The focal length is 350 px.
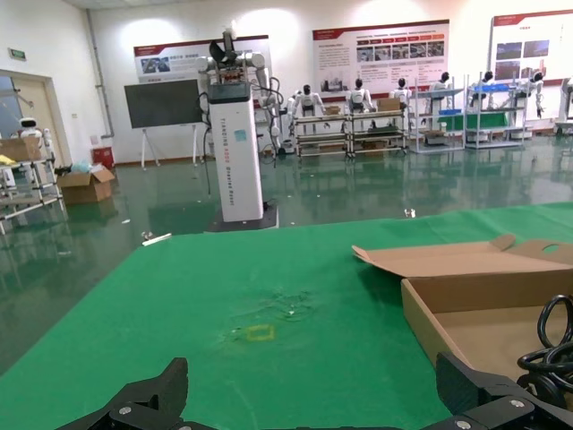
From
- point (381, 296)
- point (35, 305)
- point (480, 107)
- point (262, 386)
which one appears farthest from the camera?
point (480, 107)

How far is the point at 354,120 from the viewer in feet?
18.508

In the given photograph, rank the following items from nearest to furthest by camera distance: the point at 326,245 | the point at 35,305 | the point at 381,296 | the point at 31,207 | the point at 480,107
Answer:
1. the point at 381,296
2. the point at 326,245
3. the point at 35,305
4. the point at 31,207
5. the point at 480,107

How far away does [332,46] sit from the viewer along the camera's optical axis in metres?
6.219

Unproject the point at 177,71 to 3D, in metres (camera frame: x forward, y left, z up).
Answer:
(6.276, 1.910, 2.550)

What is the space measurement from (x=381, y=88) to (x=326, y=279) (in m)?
6.441

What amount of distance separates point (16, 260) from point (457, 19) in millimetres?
7212

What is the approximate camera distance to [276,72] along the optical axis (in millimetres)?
6327

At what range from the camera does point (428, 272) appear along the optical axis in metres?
0.530

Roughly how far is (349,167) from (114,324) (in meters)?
4.741

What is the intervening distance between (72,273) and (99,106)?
4.978 m

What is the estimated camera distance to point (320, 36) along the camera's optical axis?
20.317 feet

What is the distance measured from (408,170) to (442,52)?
3.005m

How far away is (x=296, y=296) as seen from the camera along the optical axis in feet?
1.951

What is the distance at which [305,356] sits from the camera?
0.451 metres

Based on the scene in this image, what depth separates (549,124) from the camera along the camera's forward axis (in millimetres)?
6125

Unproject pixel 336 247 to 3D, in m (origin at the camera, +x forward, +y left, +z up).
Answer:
(0.777, -0.115, -0.076)

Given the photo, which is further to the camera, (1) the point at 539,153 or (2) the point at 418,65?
(2) the point at 418,65

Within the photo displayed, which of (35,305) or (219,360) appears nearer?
(219,360)

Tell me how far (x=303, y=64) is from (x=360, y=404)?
21.644ft

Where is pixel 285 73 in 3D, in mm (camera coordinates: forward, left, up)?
(6345, -20, 2521)

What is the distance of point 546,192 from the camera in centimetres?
342.0

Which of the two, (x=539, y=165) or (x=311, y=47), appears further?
(x=311, y=47)
